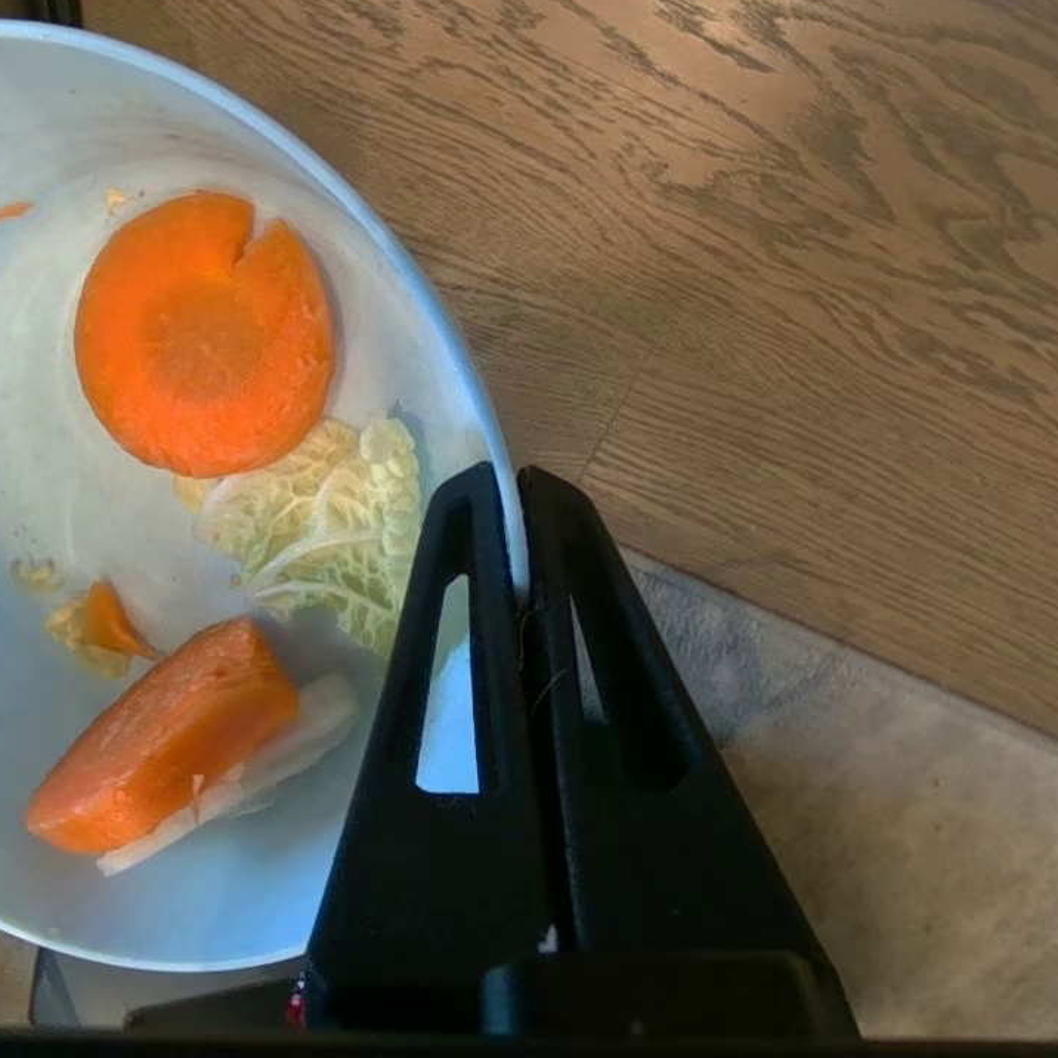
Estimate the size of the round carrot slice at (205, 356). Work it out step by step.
Actual size ≈ 4.1 cm
Endpoints: (205, 189), (205, 476)
Size in pixels = 476 − 189 = 287 px
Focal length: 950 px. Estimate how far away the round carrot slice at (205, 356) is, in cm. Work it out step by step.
Distance = focal length × actual size / size in pixels = 950 × 4.1 / 287 = 13.6 cm
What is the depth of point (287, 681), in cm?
13.9
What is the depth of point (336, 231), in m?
0.13
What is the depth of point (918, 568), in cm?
68.0
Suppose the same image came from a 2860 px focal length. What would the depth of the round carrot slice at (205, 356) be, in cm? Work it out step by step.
Distance = focal length × actual size / size in pixels = 2860 × 4.1 / 287 = 40.9 cm
